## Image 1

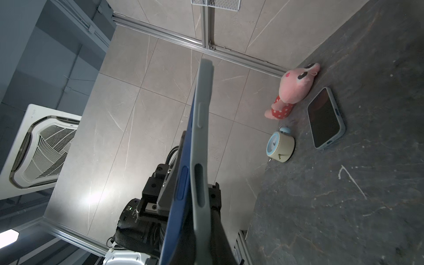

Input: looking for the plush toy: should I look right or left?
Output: Right
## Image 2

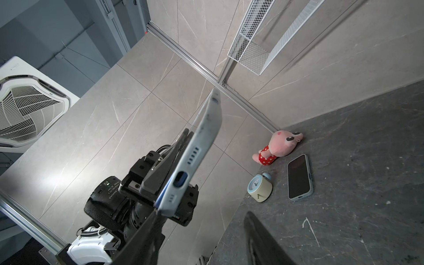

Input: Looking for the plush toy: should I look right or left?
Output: Right
